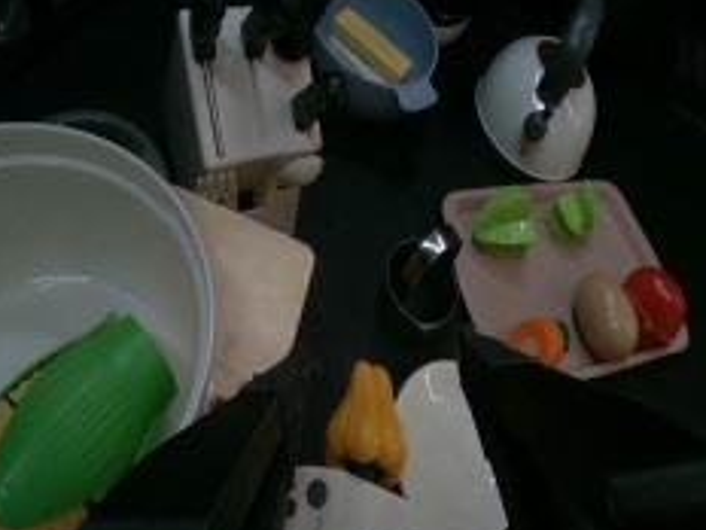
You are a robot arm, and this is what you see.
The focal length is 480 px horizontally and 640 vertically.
With the red pepper as the destination, does the white bowl located at (77, 290) travel closer to the camera or farther from the camera? Return JSON.
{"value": "farther"}

The green vegetable doesn't move. Which direction in the frame, up or down, does the pink cutting board located at (473, 284) have to travel to reach it? Return JSON.
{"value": "down"}

Horizontally in the photo, is the path from the blue bowl located at (375, 31) to the white bowl located at (77, 290) to the right or to the left? Return JSON.
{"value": "left"}

Okay, so there's the white bowl located at (77, 290). Is the pink cutting board located at (473, 284) closer to the camera than that, or farther? Return JSON.
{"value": "farther"}

Where is the green vegetable relative to the white tray located at (445, 458) in the image, left or right? Return JSON.
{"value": "left"}

If the red pepper stays put, which way does the white bowl located at (77, 290) go to reach it, right or left? Return JSON.
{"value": "right"}

